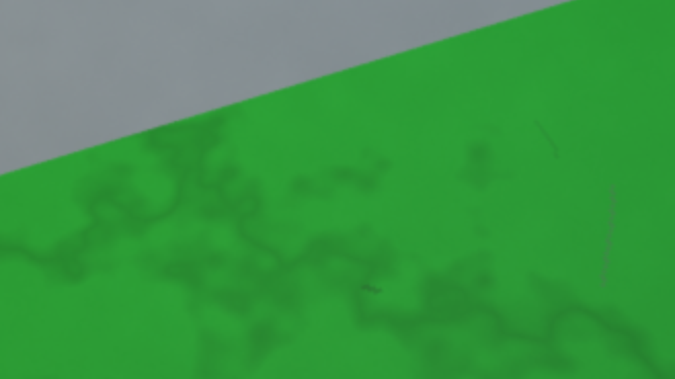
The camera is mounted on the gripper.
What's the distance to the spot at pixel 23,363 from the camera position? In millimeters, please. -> 170mm
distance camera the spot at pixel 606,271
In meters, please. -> 0.178m
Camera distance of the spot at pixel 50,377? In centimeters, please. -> 16.9cm
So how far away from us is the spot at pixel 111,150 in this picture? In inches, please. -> 7.9in
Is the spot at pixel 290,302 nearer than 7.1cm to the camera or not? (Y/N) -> N
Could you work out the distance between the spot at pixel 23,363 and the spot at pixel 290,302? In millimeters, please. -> 45mm
